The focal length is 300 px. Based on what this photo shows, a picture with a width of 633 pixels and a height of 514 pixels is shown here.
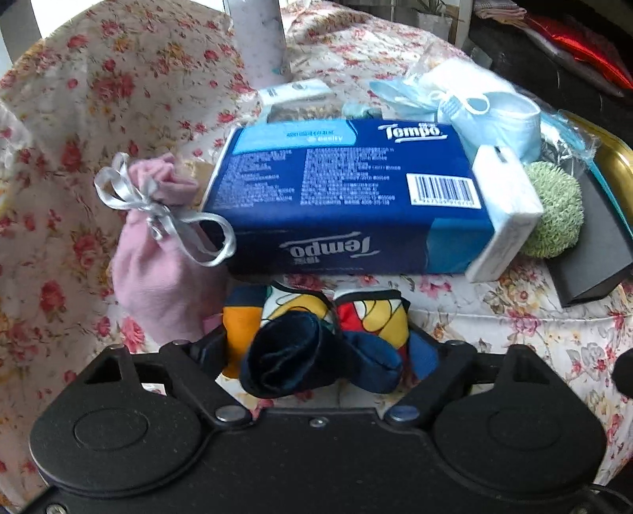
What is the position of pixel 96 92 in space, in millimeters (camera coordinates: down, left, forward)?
(-146, 197, 176)

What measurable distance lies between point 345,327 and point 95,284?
196mm

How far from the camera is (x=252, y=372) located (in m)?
0.097

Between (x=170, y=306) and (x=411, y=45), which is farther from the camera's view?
(x=411, y=45)

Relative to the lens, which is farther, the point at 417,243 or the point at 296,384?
the point at 417,243

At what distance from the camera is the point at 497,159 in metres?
0.132

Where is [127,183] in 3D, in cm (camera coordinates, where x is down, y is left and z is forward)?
(-3.3, 8.7, 11.1)

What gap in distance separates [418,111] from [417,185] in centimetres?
13.0

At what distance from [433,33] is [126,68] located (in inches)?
40.36

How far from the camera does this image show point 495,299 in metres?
0.163

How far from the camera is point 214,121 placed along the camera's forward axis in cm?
29.6

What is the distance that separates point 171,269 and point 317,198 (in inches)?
2.96

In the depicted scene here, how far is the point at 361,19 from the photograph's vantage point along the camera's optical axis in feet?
1.769

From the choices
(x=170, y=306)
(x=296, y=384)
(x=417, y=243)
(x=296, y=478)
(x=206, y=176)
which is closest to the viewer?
(x=296, y=478)

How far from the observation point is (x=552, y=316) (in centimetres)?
15.1

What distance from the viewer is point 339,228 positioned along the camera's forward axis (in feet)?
0.460

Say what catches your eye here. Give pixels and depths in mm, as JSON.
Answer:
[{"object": "blue Tempo tissue pack", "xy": [348, 197], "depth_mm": 138}, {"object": "floral tabletop", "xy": [514, 316], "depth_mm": 155}, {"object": "pink drawstring pouch", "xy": [158, 276], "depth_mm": 118}]

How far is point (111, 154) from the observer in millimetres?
205
